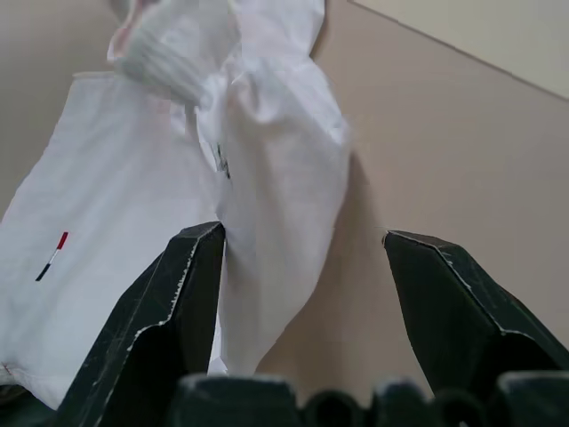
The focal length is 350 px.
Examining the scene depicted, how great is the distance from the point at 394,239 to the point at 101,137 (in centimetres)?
27.1

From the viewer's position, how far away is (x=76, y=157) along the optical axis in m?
0.28

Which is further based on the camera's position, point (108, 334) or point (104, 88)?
point (104, 88)

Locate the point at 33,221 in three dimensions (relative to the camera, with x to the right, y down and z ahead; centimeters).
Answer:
(-18.2, 0.7, 25.6)

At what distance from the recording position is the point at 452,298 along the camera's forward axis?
0.224ft

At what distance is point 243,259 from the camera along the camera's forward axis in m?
0.10

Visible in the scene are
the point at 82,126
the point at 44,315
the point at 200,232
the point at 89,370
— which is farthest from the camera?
the point at 82,126

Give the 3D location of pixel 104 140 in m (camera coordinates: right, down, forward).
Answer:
(-0.145, -0.059, 0.288)

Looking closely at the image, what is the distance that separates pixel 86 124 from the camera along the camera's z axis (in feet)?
0.98

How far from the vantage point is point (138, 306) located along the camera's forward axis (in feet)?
0.20

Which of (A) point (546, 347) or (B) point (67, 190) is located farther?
(B) point (67, 190)

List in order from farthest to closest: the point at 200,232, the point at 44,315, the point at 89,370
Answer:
the point at 44,315
the point at 200,232
the point at 89,370

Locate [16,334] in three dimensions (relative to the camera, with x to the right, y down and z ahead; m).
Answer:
(-0.161, 0.074, 0.211)

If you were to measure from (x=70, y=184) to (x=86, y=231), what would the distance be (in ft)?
0.17

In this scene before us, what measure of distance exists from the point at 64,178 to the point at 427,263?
0.933ft

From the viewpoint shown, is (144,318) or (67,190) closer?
(144,318)

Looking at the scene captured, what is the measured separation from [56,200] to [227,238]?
0.759 ft

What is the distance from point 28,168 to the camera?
0.29 meters

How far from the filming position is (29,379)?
0.646ft

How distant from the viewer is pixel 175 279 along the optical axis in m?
0.07

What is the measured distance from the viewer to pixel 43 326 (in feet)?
0.69

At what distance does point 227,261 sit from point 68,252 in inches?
7.64

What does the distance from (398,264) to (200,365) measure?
5.6 cm
